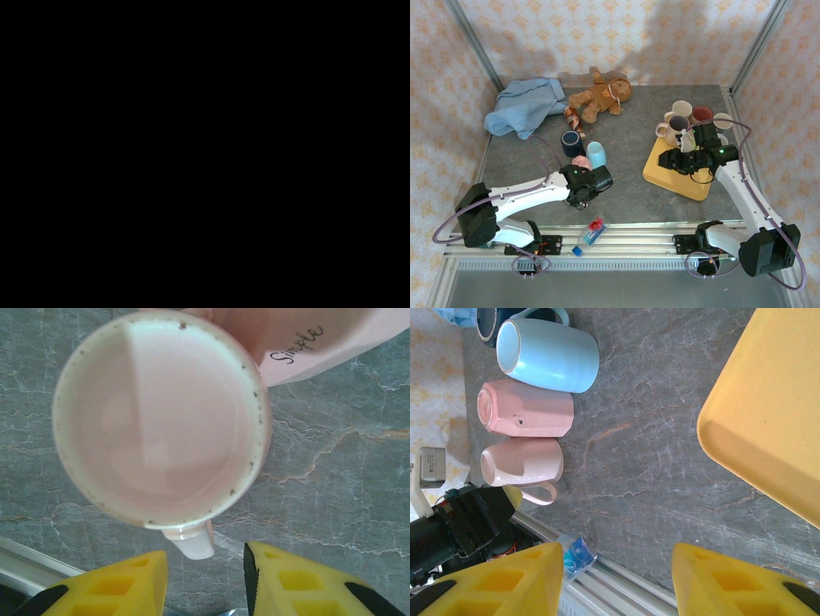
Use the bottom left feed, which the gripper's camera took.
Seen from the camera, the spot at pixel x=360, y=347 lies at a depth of 3.7 inches.
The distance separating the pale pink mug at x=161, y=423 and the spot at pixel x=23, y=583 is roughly 7.7 inches.
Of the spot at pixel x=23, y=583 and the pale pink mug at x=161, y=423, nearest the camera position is the pale pink mug at x=161, y=423.
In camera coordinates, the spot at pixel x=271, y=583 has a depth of 2.5 inches.
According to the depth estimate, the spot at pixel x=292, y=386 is 6.3 inches from the camera.
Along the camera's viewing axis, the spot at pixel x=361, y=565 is 7.1 inches out.
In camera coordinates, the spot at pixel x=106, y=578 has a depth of 2.8 inches.
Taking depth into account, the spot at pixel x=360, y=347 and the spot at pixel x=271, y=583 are 3.5 inches apart.
